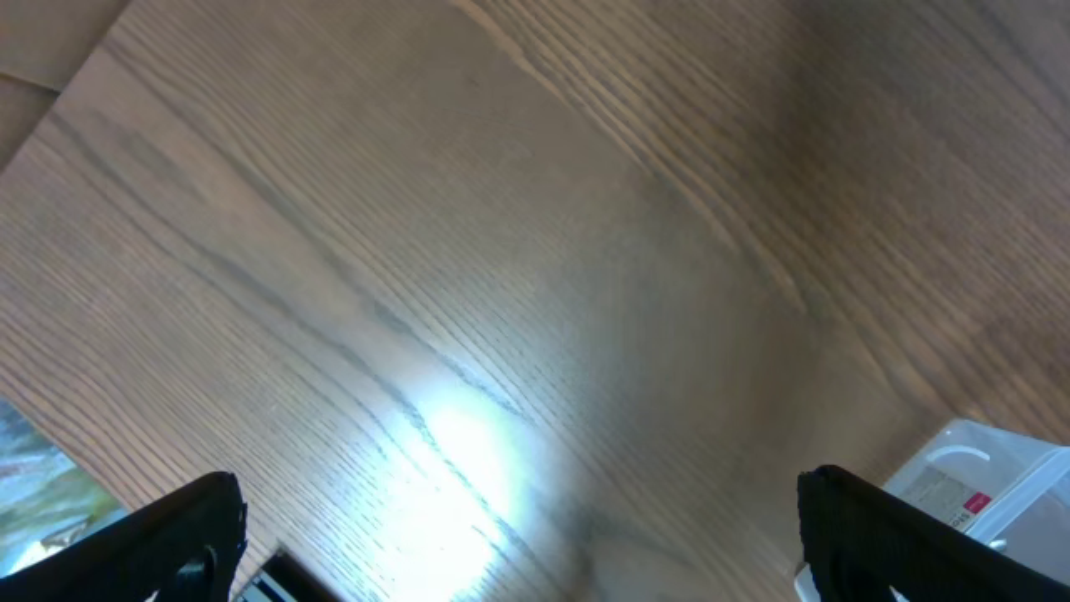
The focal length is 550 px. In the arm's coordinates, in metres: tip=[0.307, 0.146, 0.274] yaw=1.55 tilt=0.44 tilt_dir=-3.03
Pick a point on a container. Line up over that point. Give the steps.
Container: at (987, 477)
Where the gripper would land: (561, 340)
Offset right in the picture ≈ 0.239 m
Offset up in the picture ≈ -0.066 m
Picture right, in the arm's axes = (cos(yaw), sin(yaw)) = (cos(1.55), sin(1.55)) = (0.021, 1.000)
Picture up, in the arm's axes = (-sin(yaw), cos(yaw)) = (-1.000, 0.021)
Move = offset right × picture right + offset up × picture up = 0.239 × (0.021, 1.000) + (-0.066) × (-1.000, 0.021) = (0.071, 0.238) m
Target = tip + move = (0.307, 0.146) + (0.071, 0.238) = (0.378, 0.384) m
Length of the move = √(0.071² + 0.238²) = 0.248 m
Lined up to begin with (within 0.02 m)? 0.248 ≥ 0.02, so no
